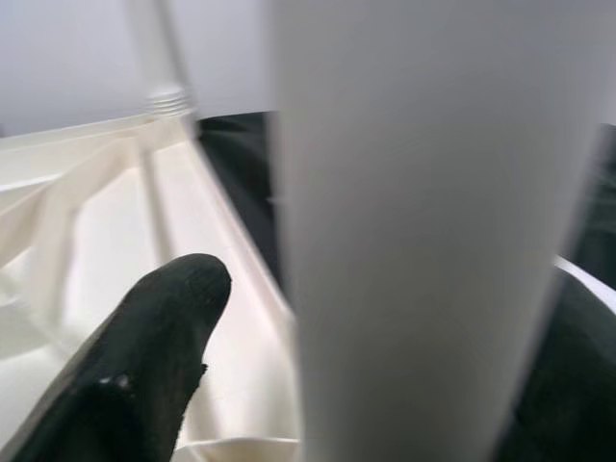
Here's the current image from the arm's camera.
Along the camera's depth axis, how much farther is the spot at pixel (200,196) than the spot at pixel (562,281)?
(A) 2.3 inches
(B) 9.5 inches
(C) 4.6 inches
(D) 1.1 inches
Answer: B
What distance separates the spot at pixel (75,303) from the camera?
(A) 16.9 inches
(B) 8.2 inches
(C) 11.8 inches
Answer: B
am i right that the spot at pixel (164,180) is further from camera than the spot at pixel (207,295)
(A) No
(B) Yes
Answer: B
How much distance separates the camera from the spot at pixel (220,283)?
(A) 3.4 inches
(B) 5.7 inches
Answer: A
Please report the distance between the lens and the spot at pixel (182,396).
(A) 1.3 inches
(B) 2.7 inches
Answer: B
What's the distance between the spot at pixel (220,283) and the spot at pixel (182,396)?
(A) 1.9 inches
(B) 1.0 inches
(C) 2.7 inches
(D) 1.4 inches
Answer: B
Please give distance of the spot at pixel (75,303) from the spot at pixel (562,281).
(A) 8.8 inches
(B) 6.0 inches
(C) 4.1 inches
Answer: A
